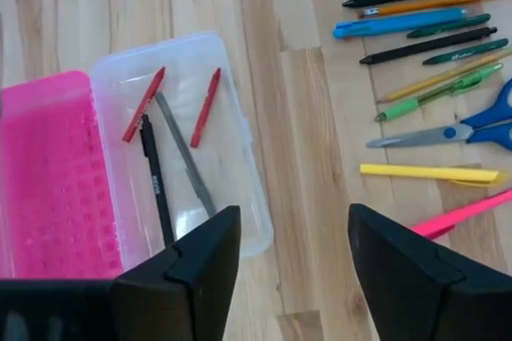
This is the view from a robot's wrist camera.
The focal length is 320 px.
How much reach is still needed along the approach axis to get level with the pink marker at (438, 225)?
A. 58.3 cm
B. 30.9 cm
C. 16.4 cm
C
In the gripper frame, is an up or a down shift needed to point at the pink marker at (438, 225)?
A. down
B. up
A
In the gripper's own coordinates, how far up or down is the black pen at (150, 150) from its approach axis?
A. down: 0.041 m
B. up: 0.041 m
A
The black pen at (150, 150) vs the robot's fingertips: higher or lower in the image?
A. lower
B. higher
B
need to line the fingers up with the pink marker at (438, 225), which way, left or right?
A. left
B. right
B
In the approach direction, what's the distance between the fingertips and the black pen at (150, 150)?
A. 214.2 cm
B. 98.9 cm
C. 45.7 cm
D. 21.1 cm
D
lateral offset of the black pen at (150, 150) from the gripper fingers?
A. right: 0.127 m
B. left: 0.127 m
B
